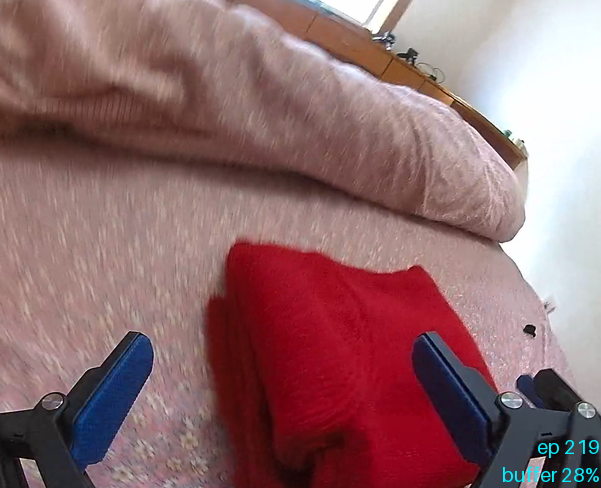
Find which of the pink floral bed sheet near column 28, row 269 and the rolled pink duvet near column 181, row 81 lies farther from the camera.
rolled pink duvet
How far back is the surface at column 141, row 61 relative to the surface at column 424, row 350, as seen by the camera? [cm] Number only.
12.7
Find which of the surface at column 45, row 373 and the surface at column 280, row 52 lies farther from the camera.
surface at column 280, row 52
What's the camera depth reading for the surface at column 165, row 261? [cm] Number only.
26.5
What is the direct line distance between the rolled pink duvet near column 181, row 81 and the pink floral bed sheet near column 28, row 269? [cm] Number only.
22.0
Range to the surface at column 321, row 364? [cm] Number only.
15.0
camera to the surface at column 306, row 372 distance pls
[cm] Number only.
14.7
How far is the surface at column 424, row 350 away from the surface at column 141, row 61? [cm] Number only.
30.9
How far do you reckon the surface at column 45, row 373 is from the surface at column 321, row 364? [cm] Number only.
18.4
